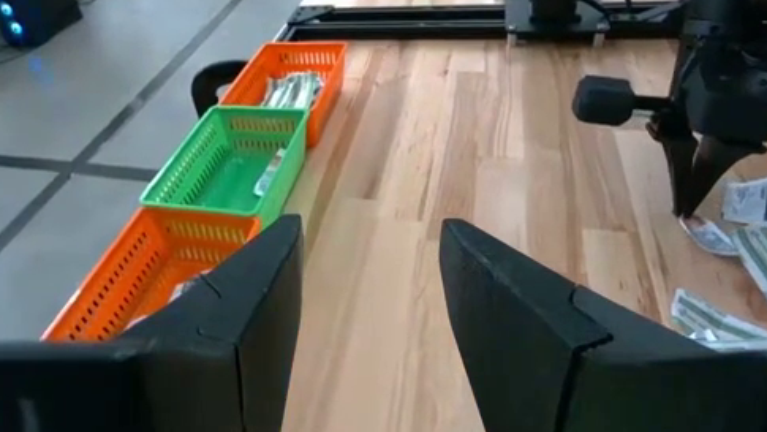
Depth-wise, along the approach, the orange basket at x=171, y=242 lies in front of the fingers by two hundred ninety-eight millimetres.
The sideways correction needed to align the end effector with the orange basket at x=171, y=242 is one hundred fifty-four millimetres left.
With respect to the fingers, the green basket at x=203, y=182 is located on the left.
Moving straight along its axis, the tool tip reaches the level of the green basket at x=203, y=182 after three hundred eighty-two millimetres.
